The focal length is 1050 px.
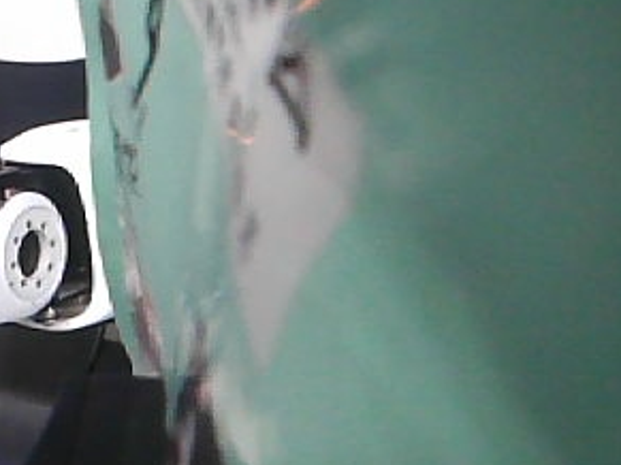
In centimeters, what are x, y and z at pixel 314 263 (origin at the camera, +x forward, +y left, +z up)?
(7.1, 0.0, -0.2)

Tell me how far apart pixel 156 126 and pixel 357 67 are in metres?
0.05

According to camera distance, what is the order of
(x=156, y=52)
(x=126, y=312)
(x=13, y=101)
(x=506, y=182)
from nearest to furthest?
(x=506, y=182), (x=156, y=52), (x=126, y=312), (x=13, y=101)

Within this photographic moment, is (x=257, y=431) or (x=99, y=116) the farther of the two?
(x=99, y=116)

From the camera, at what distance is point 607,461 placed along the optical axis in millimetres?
72

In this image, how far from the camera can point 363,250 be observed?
2.65 inches

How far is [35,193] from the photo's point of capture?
1.423ft

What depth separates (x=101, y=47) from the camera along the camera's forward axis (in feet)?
0.45

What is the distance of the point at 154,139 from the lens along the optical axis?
0.11m

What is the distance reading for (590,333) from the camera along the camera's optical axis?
0.07m

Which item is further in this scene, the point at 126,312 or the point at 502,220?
the point at 126,312

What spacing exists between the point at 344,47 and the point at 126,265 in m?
0.08

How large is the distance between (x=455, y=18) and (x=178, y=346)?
4.7 centimetres

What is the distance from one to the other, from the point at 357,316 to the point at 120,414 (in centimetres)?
3.9

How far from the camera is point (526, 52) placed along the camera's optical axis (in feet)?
0.21

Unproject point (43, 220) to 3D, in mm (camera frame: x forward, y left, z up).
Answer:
(430, 110, 5)

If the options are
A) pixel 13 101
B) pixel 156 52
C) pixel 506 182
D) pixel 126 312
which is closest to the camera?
pixel 506 182

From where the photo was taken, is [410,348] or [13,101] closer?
[410,348]

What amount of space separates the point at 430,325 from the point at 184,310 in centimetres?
3.8

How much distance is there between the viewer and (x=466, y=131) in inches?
2.48

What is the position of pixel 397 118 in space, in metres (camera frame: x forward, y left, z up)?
(0.064, -0.005, 0.007)

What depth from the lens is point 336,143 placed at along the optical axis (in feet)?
0.22
